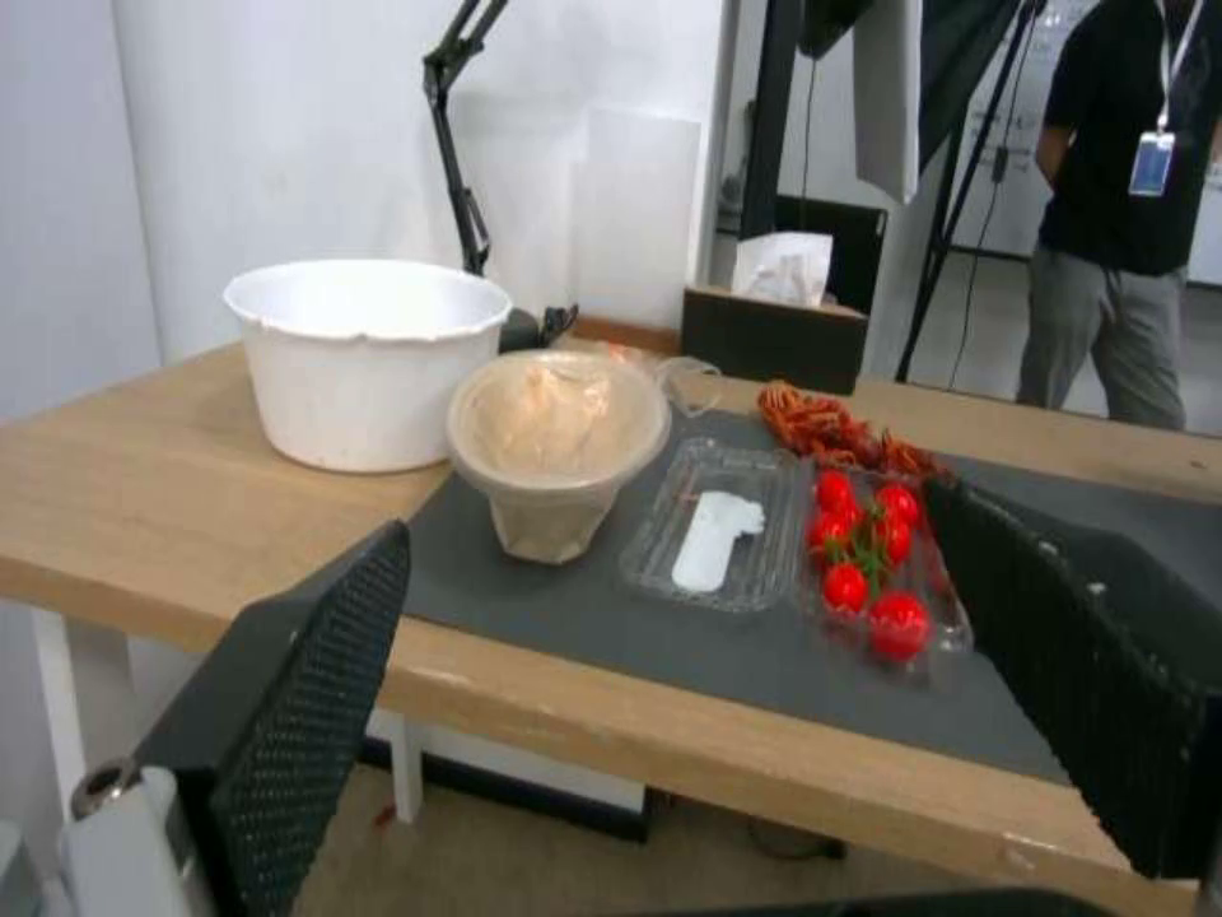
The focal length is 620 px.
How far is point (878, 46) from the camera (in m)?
1.325
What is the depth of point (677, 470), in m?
0.538
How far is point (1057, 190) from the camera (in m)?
1.813
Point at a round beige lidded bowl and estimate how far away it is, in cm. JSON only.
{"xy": [554, 426], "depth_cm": 50.6}
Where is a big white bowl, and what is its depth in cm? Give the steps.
Position in the image: (362, 357)
Opposite edges: (247, 366), (480, 366)
Span in the image = 480 - 247 = 233 px
True span ≈ 17.8 cm
Distance = focal length × true span / span in the image = 620 × 17.8 / 233 = 47.4 cm
